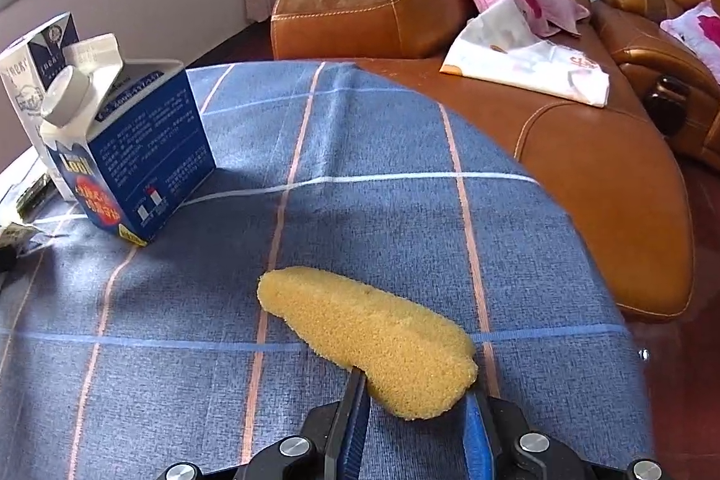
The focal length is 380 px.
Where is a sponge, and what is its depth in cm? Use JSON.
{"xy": [414, 357], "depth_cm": 10.7}
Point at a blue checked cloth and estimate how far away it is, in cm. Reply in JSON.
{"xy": [108, 363], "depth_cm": 13.3}
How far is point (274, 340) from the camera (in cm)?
14.4
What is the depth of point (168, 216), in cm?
18.4
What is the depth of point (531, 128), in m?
0.639
